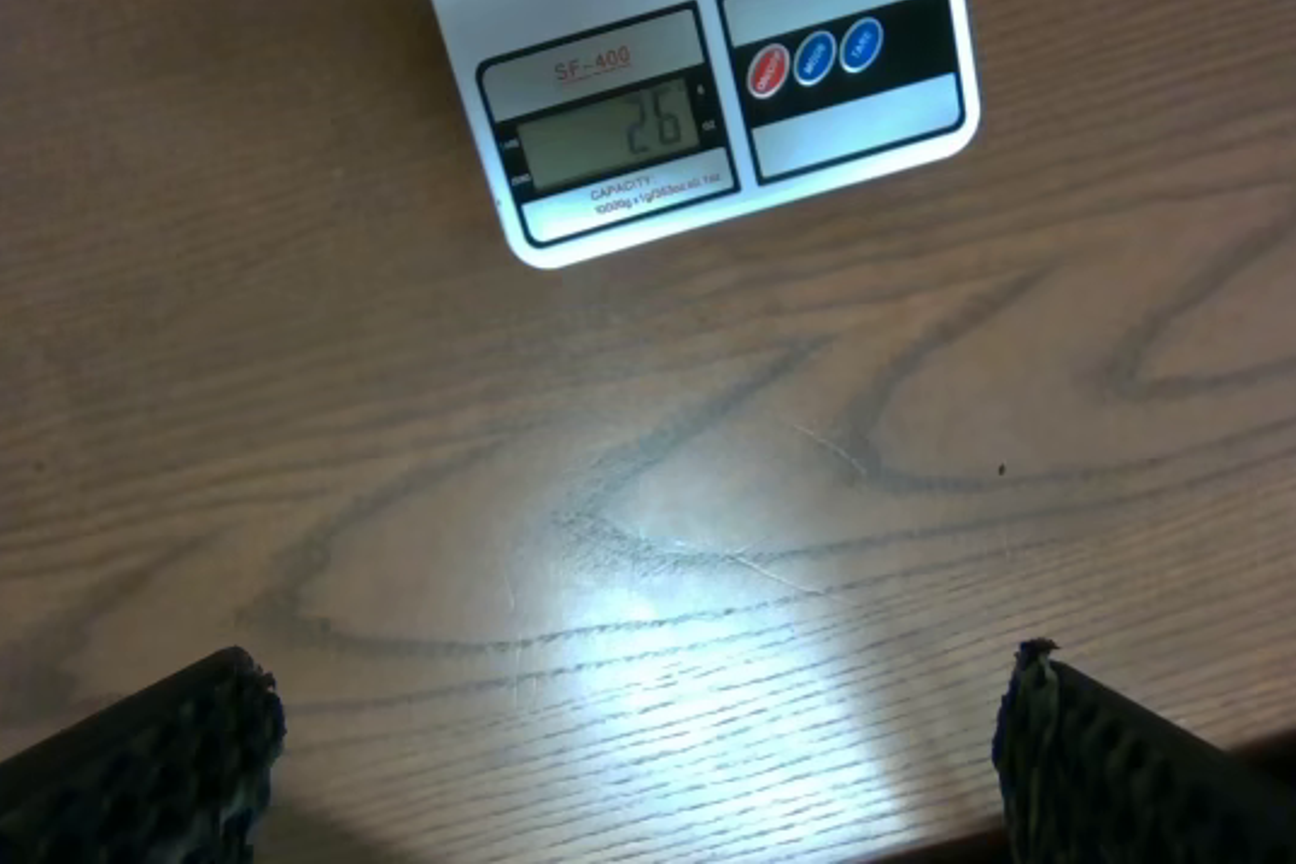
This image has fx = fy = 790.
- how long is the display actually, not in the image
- 51 millimetres
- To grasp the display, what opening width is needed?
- 20 millimetres
